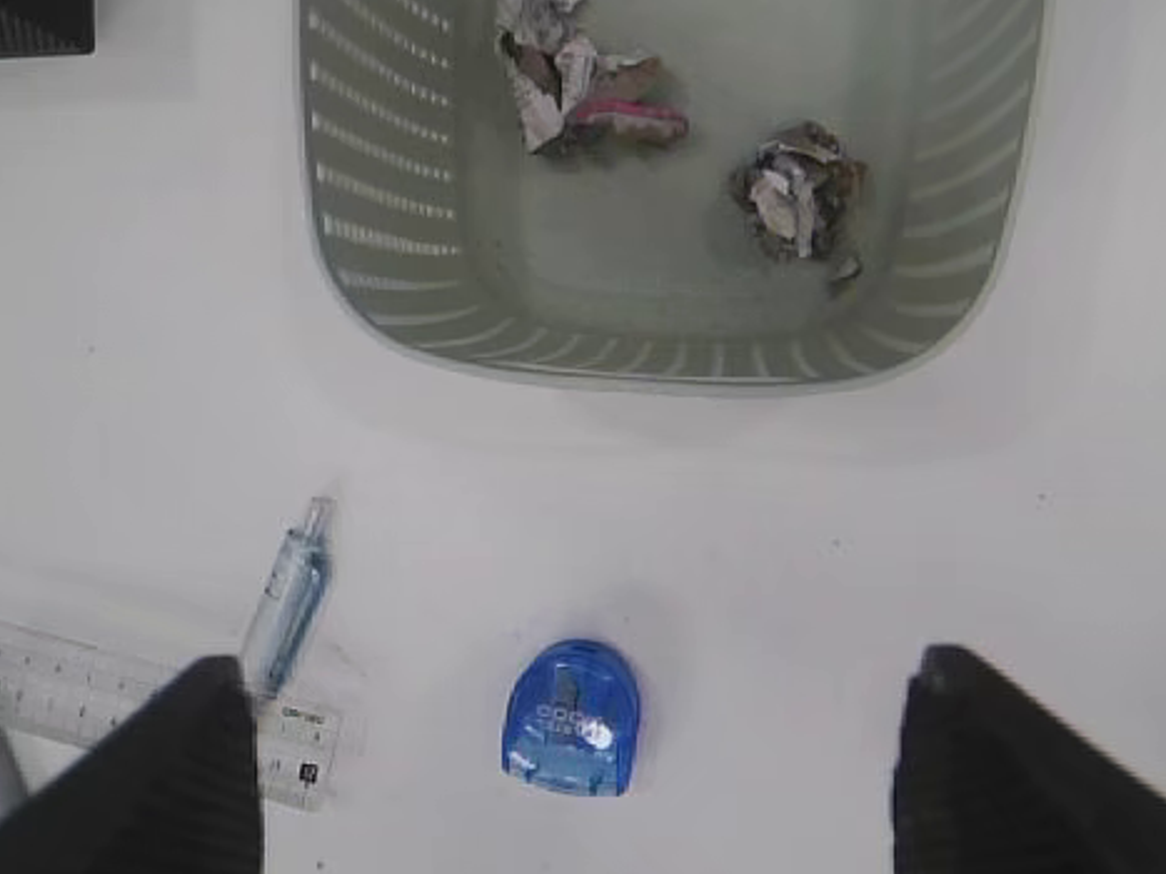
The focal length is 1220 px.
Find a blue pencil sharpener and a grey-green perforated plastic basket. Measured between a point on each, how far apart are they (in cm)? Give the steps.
Blue pencil sharpener: pixel (573, 712), depth ≈ 33.2 cm
Grey-green perforated plastic basket: pixel (857, 3), depth ≈ 33.5 cm
Difference across the image ≈ 20.8 cm
Depth difference = 33.5 - 33.2 = 0.3 cm
Straight-line distance = sqrt(difference across the image^2 + depth difference^2) = sqrt(20.8^2 + 0.3^2) = 20.8 cm
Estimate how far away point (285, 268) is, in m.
0.363
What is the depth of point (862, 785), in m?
0.340
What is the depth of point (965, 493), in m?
0.336
